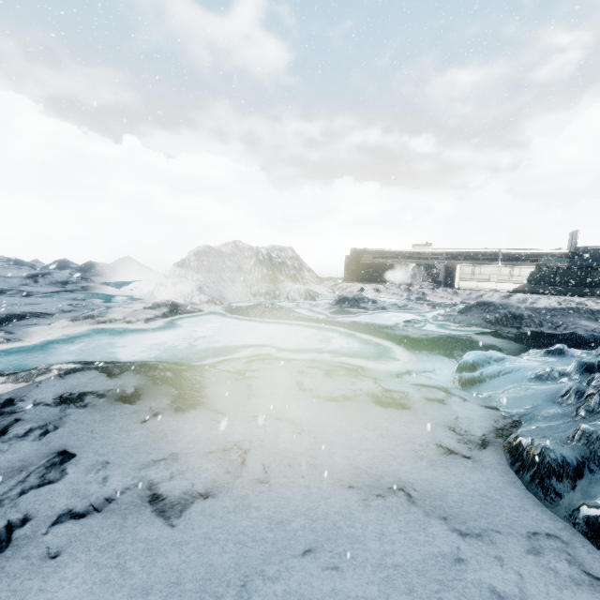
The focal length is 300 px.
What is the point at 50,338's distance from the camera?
14234 millimetres

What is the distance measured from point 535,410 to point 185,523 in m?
7.76

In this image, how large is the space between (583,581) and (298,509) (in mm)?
3575

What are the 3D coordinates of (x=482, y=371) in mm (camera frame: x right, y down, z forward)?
(5798, 2280, 9539)

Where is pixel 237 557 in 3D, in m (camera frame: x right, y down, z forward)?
(-0.79, 3.26, 3.80)

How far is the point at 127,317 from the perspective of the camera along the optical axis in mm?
18125

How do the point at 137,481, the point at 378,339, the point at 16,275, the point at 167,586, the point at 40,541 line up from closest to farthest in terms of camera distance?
1. the point at 167,586
2. the point at 40,541
3. the point at 137,481
4. the point at 378,339
5. the point at 16,275

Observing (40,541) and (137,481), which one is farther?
(137,481)

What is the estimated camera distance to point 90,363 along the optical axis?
890cm

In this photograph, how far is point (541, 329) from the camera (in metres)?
17.3

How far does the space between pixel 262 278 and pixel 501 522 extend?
1114 inches

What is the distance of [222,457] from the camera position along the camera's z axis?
552cm

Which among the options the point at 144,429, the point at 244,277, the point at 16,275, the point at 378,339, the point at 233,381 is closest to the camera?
the point at 144,429

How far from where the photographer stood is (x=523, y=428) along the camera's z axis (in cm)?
664

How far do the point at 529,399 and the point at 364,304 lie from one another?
18050 millimetres

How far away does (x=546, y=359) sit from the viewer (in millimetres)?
10070

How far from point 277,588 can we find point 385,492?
224 centimetres

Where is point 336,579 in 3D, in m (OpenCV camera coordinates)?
(0.42, 3.29, 3.53)

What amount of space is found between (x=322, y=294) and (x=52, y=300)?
2336 centimetres

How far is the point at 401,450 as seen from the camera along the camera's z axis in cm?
612

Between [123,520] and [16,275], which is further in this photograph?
[16,275]

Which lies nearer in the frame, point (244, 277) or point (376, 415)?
point (376, 415)

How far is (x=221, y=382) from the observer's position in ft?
30.7
